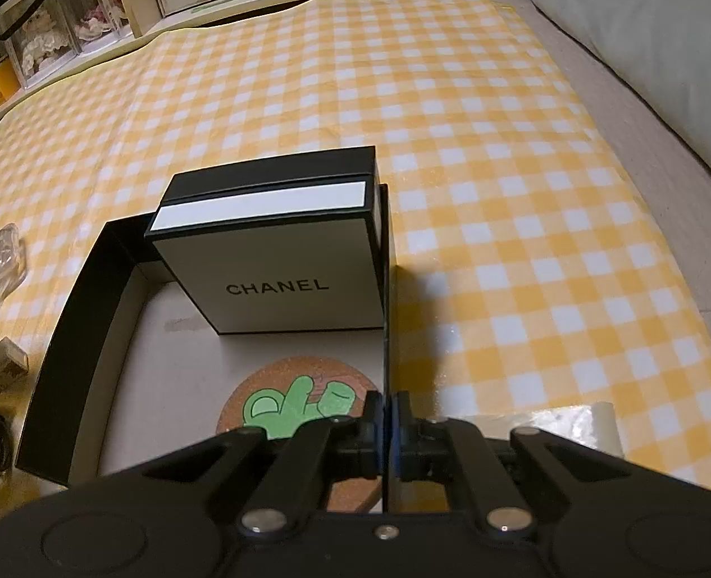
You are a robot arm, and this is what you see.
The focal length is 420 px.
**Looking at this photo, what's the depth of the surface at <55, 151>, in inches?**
17.6 in.

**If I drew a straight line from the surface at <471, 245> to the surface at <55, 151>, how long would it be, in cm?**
55.2 cm.

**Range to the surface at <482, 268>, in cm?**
26.3 cm.

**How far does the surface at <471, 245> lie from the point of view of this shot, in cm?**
27.5 cm.

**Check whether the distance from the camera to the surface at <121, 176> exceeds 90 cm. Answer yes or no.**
No.

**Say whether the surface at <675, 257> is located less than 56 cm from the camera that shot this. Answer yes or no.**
Yes.

